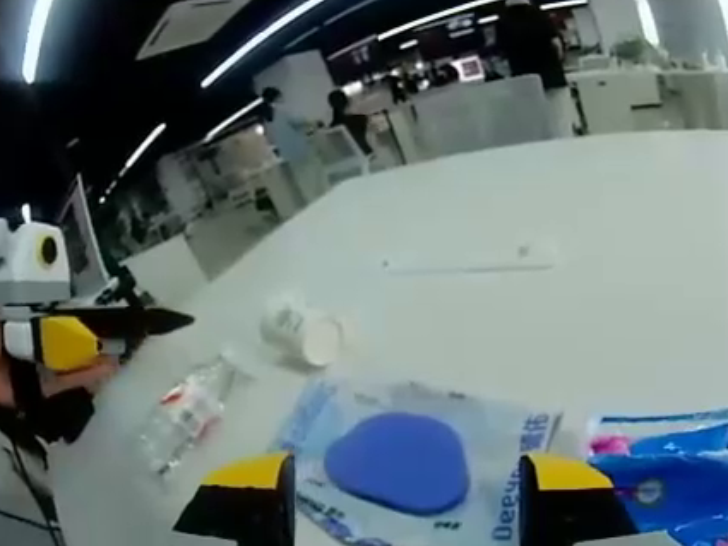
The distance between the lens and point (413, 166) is 1031 mm.
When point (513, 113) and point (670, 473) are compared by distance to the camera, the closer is point (670, 473).
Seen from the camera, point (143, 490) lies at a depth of 297 mm.
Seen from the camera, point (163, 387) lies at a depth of 480 mm.
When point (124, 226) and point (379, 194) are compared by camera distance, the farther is point (124, 226).
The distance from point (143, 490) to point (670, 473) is 472 mm.
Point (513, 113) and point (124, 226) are 4930 mm apart.
